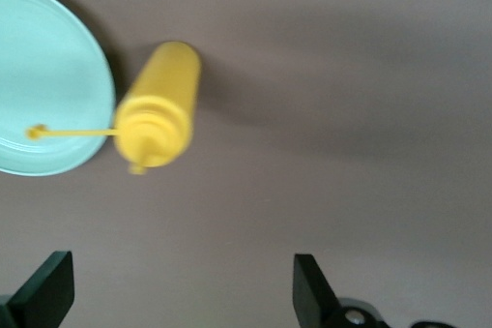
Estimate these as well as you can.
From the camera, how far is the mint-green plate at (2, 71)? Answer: Approximately 0.366 m
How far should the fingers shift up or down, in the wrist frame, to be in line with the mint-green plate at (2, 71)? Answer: 0.089 m up
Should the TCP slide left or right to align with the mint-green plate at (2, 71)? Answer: Left
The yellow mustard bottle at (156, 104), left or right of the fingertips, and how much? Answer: 0.023 m left
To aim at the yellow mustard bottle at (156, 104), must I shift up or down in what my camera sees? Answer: Up
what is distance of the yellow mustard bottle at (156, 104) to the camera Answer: Approximately 0.228 m
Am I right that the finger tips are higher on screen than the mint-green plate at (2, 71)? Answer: No
